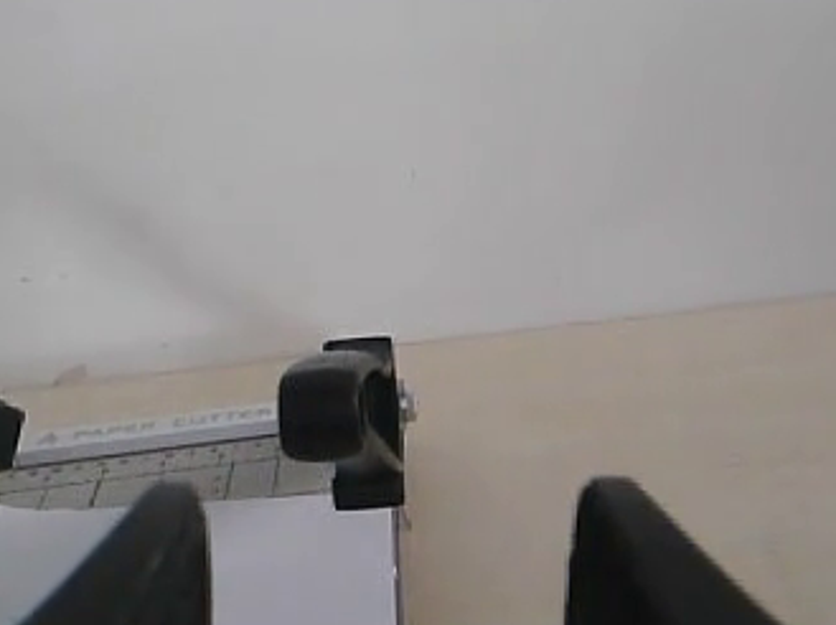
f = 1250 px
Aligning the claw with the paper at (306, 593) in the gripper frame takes 2.8 cm left and 20.8 cm down.
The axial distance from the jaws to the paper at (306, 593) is 27.7 cm.
